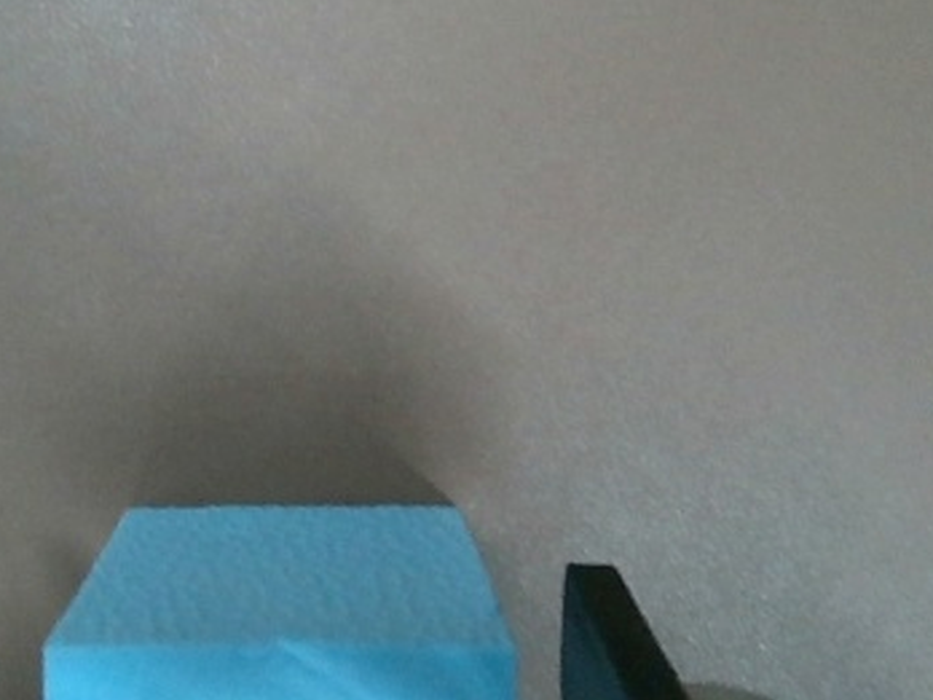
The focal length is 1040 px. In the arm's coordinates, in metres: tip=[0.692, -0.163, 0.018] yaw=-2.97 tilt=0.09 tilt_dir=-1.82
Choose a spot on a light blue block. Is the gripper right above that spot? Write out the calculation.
Light blue block: pixel (282, 687)
Going straight down, the gripper lands at: (270, 635)
Error right in the image ≈ 0.002 m
Error up in the image ≈ 0.008 m (as if seen from straight overhead; perspective puts the point's pixel below the landing spot)
Image right, in the arm's axes = (cos(yaw), sin(yaw)) = (cos(-2.97), sin(-2.97)) = (-0.985, -0.171)
Image up, in the arm's axes = (-sin(yaw), cos(yaw)) = (0.171, -0.985)
Move = error right * image right + error up * image up = 0.002 * (-0.985, -0.171) + 0.008 * (0.171, -0.985) = (-0.001, -0.008) m
Target = tip + move = (0.692, -0.163) + (-0.001, -0.008) = (0.691, -0.171) m
Distance to move = sqrt((-0.001)^2 + (-0.008)^2) = 0.008 m
Lined up (within 0.02 m)? 0.008 < 0.02, so yes
